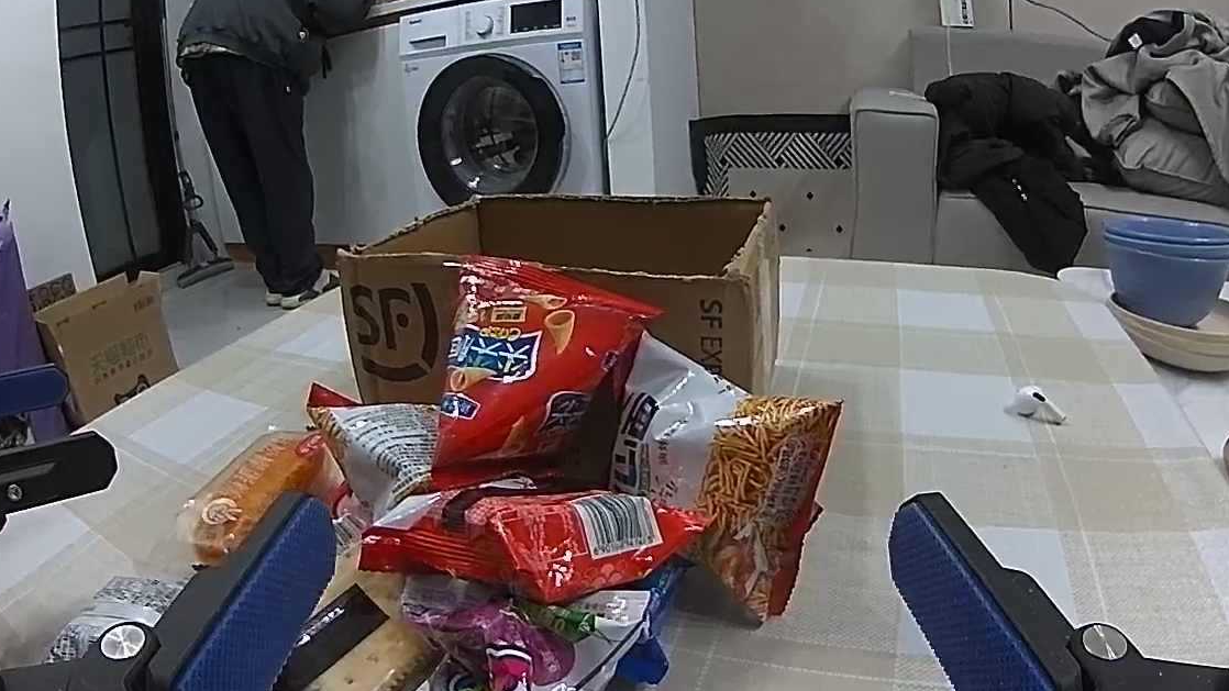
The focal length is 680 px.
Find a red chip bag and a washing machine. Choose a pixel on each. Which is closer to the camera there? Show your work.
Red chip bag: pixel (535, 336), depth ≈ 25.7 cm
Washing machine: pixel (505, 98), depth ≈ 231.8 cm
Depths: 25.7 < 231.8
Closer to the camera: red chip bag
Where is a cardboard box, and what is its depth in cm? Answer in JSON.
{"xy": [706, 321], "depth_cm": 27.4}
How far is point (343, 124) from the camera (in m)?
2.66
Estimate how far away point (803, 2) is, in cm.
267.8
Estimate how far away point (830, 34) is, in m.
2.68
